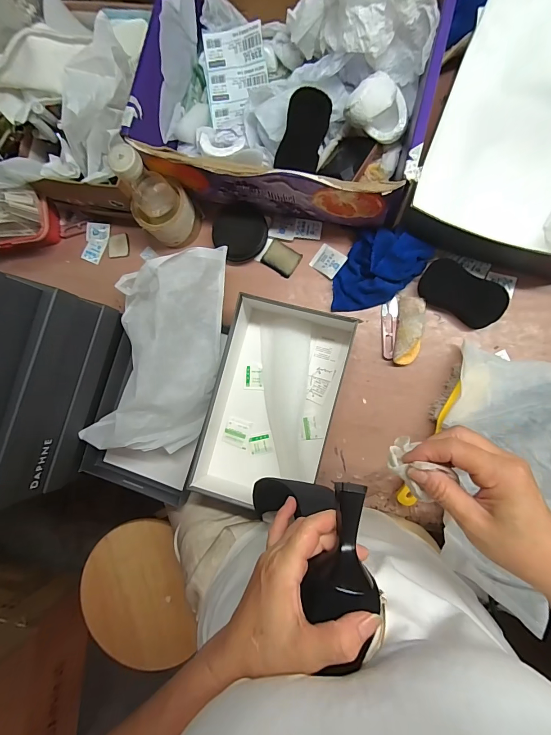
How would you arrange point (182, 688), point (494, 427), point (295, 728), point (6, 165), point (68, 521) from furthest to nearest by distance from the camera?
point (68, 521)
point (6, 165)
point (494, 427)
point (182, 688)
point (295, 728)

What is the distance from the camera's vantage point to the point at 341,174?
0.60 m

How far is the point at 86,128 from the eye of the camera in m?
0.54

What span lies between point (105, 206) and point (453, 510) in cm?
67.0

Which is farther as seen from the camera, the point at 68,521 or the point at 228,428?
the point at 68,521

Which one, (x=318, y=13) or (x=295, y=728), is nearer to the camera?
(x=295, y=728)

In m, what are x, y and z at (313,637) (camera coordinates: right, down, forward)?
(0.025, 0.181, 0.236)

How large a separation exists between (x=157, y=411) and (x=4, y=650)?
0.89 metres

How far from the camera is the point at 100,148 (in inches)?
21.62

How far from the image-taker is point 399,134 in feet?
1.66

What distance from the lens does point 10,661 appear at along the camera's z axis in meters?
0.89

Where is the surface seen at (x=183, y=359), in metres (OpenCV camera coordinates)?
(-0.136, -0.012, 0.524)

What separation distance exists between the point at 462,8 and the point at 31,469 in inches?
38.89

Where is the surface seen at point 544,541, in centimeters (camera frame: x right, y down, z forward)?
(18.3, 11.9, 24.1)

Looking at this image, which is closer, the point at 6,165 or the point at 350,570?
the point at 350,570

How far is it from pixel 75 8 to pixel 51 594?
1.45 metres

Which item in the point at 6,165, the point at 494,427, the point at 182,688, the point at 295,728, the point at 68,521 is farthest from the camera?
the point at 68,521

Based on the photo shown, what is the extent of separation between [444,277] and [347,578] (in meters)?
0.46

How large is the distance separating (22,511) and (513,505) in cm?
183.8

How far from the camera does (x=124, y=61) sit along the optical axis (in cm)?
51.5

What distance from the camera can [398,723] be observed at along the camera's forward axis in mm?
185

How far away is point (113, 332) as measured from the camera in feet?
1.90

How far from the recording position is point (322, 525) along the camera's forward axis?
0.29 m
